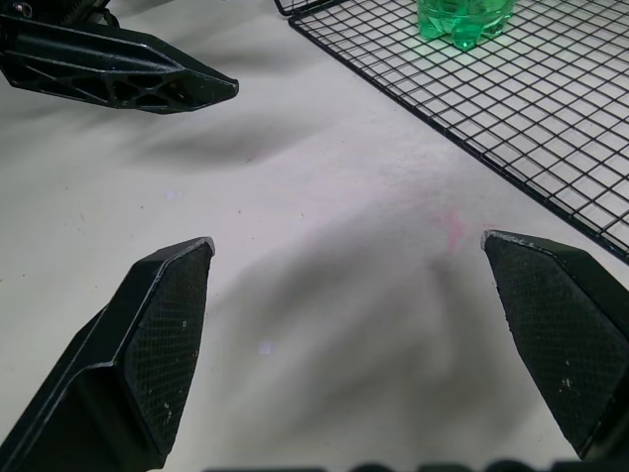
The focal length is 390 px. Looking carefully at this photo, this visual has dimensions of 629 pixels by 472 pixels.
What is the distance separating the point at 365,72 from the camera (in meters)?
0.237

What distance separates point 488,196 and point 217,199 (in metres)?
0.123

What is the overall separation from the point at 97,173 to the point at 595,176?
0.790 ft

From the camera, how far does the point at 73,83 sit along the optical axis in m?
0.126

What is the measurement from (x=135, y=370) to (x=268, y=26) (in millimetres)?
279

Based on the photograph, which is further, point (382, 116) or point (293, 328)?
point (382, 116)

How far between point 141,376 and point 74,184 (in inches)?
6.74

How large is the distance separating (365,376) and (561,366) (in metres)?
0.068

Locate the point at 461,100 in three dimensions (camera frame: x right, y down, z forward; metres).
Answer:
(0.082, -0.075, 0.216)

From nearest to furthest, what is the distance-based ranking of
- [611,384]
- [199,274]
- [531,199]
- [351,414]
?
[611,384], [199,274], [351,414], [531,199]

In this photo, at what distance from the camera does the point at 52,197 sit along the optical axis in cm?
19.2

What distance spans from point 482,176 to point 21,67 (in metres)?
0.184

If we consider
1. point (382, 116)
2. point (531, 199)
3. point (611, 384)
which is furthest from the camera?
point (382, 116)

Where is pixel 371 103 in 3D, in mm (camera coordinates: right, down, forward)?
(32, -75, 221)

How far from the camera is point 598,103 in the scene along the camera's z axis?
20.5 centimetres

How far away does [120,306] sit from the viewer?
0.216 feet

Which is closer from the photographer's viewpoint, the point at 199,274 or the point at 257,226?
the point at 199,274

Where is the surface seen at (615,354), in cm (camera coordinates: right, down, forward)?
(4.7, 1.8, 6.1)

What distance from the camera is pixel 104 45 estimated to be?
4.73 inches

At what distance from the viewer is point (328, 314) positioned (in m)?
0.144

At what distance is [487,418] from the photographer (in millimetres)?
116

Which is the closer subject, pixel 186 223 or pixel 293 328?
pixel 293 328

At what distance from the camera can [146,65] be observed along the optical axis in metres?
0.122
